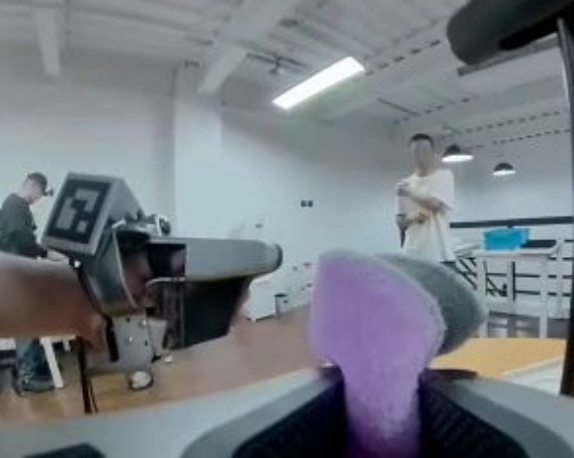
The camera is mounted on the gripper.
Operator: Along the viewing direction, how far away is point (423, 205) in metres? Roughly is fine.
Robot: 1.6 m
Operator: At what distance from the camera does point (134, 158) appear in metres? Roughly is fine.
Robot: 3.2 m
Operator: How do point (323, 179) and point (398, 57) compare, which is closer to the camera?
Robot: Point (398, 57)
Operator: Find the distance between point (398, 57) and point (193, 313). Use metres. Roughly is fine.
Robot: 3.6 m
Operator: What is the distance between the camera and point (193, 313) in metres? Roughly is fine.
Robot: 0.3 m
